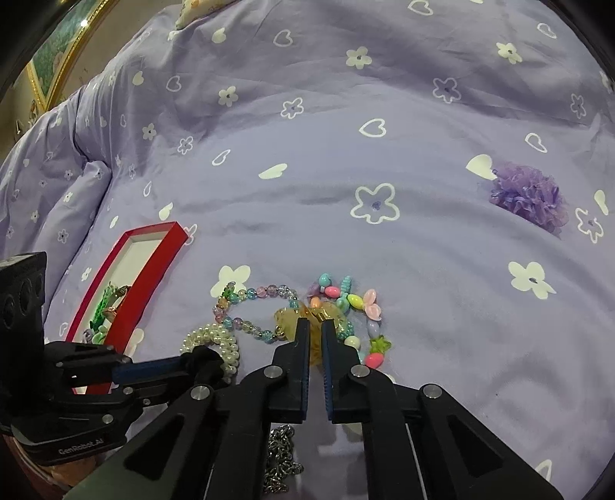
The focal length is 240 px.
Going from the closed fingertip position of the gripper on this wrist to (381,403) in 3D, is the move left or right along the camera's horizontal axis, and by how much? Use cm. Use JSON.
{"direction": "right", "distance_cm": 2.1}

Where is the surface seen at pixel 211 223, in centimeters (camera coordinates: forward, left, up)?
(27.0, 12.4, 5.0)

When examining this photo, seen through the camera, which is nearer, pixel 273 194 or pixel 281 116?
pixel 273 194

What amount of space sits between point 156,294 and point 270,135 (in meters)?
0.276

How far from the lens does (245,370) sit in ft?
0.487

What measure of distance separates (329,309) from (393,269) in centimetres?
5.3

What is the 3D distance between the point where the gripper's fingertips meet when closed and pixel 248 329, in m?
0.063

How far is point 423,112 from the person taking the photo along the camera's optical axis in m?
0.244

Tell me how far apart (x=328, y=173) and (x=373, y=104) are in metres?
0.154

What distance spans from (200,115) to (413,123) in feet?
1.282

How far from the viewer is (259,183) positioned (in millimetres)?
271

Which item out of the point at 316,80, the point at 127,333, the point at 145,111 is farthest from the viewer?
the point at 145,111

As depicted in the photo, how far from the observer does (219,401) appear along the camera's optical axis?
0.063 m

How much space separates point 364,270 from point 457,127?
9.27 inches

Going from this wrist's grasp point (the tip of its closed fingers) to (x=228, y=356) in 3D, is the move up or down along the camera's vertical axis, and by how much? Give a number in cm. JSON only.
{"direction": "down", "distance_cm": 2.8}

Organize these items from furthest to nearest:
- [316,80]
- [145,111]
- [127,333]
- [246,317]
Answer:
[145,111] → [316,80] → [127,333] → [246,317]

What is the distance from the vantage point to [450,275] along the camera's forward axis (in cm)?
14.0

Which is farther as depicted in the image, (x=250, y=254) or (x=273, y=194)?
(x=273, y=194)

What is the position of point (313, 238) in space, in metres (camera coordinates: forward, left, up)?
(0.198, -0.001, 0.021)

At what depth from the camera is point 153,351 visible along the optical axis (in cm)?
18.3

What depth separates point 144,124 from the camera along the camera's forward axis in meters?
0.388

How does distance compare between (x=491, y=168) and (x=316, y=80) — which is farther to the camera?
(x=316, y=80)

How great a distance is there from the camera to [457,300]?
0.422 feet

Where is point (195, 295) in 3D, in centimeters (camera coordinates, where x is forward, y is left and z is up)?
(21.0, 11.4, -3.1)

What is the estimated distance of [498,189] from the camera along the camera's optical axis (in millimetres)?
156

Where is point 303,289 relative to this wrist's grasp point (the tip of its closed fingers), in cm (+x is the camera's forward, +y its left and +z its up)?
(4.4, 0.8, 1.8)

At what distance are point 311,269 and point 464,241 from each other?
11.9 cm
